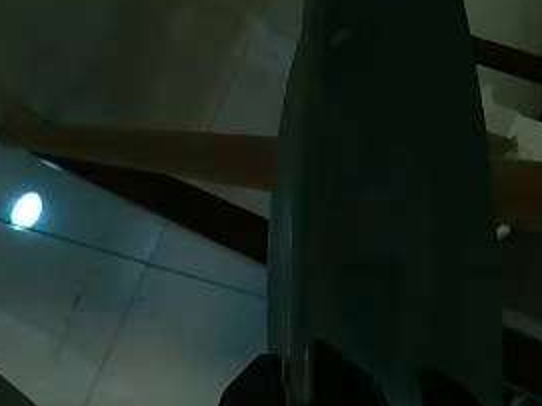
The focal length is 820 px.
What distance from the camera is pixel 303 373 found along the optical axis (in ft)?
0.306

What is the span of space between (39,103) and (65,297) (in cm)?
29.2

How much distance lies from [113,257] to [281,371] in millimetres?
1073

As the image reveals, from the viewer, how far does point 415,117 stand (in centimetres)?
17.9

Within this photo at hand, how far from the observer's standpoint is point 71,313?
1.095 metres

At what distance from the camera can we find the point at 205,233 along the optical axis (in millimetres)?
818

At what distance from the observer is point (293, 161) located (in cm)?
12.0

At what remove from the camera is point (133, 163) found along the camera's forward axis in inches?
30.50

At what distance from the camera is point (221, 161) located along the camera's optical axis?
0.719 meters

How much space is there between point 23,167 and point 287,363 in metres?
0.875

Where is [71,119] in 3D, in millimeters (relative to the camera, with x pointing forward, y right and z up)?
(952, -237, 99)

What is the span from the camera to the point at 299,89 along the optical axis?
137mm

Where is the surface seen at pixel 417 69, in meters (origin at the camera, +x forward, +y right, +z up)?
(0.174, 0.030, 0.028)

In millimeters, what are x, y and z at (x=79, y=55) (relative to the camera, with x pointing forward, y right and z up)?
(925, -220, 169)

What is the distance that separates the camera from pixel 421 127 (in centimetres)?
18.3
